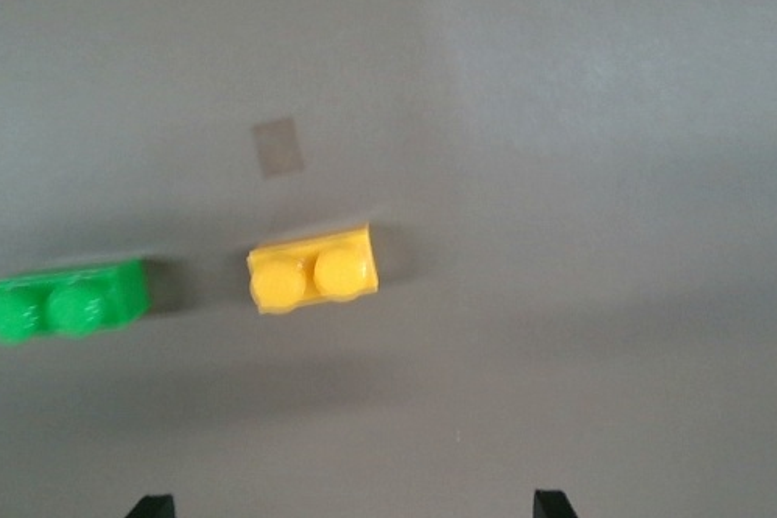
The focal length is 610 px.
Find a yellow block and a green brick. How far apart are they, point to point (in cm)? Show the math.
Yellow block: pixel (326, 268), depth: about 29.5 cm
Green brick: pixel (81, 301), depth: about 29.7 cm
Difference across the image: about 12.3 cm
Depth difference = 29.7 - 29.5 = 0.2 cm
Straight-line distance = sqrt(difference across the image^2 + depth difference^2) = sqrt(12.3^2 + 0.2^2) = 12.3 cm
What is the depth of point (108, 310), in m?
0.30
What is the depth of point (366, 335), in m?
0.36
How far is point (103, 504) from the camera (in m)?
0.37
